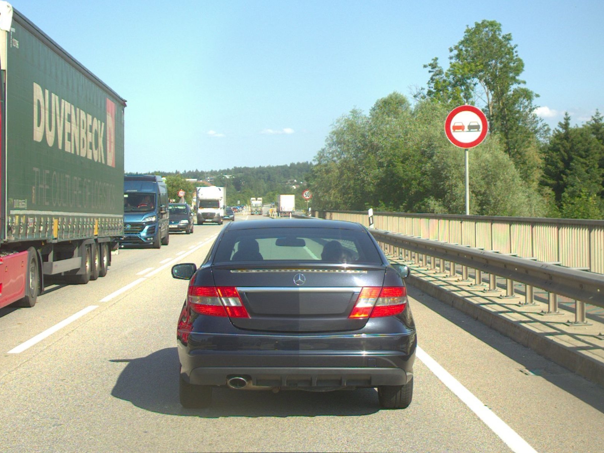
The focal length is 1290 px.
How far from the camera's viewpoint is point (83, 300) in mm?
20132

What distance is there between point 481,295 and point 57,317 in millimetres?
6103

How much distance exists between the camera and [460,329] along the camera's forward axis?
15735 mm

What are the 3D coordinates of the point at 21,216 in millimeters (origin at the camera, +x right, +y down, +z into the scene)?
(-3723, -136, 17090)

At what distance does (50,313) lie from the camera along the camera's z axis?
58.1 ft

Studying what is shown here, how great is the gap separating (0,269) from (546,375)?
24.4 feet

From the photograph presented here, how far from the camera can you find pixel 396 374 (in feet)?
26.6

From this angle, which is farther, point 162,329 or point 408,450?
point 162,329

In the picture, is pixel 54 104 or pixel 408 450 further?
pixel 54 104

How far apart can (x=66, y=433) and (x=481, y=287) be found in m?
12.6

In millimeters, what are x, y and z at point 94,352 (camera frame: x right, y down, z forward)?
(-2117, 1278, 13187)

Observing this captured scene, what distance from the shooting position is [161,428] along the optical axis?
8526 millimetres

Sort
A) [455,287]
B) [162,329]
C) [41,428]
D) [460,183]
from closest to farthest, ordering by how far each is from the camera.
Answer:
[41,428] < [162,329] < [455,287] < [460,183]

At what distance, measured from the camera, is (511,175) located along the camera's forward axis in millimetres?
78064

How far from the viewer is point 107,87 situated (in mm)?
25039

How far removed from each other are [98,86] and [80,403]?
14.7 metres

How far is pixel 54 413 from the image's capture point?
926 centimetres

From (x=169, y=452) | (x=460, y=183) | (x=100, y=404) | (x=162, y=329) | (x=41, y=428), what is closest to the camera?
(x=169, y=452)

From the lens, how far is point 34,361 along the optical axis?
12408 millimetres

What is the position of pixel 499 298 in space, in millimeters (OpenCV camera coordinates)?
(2743, 997, 18047)

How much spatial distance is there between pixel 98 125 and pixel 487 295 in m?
8.74

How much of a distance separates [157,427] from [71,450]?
87 cm

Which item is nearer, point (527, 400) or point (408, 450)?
point (408, 450)
